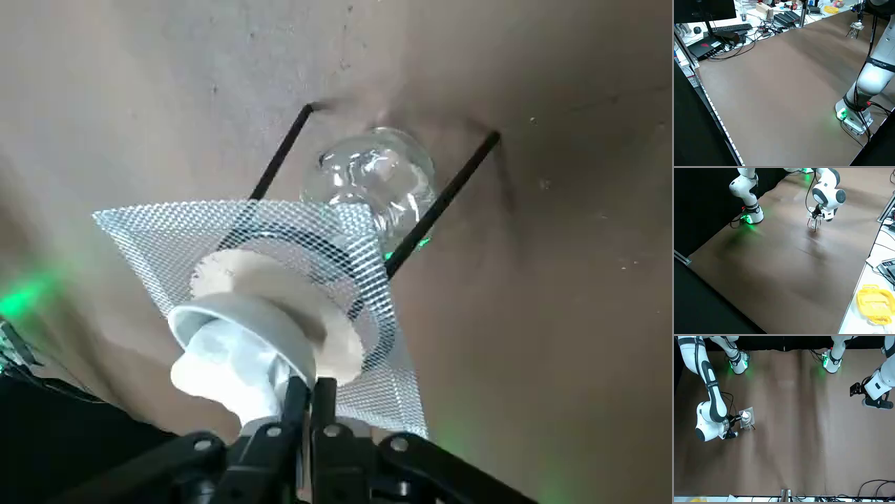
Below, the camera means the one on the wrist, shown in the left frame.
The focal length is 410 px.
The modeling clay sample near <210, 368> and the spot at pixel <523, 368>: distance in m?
The spot at pixel <523, 368> lies at a distance from the modeling clay sample near <210, 368> of about 0.252 meters.
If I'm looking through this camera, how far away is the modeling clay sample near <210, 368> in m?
The estimated depth of the modeling clay sample near <210, 368> from the camera is 0.150 meters.
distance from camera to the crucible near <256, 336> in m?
The crucible near <256, 336> appears at a camera distance of 0.140 meters.
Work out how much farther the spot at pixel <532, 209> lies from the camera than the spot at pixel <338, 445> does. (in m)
Depth-wise, the spot at pixel <532, 209> exceeds the spot at pixel <338, 445> by 0.129 meters.
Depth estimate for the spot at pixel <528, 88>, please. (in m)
From the lens, the spot at pixel <528, 88> is about 0.193 meters away.
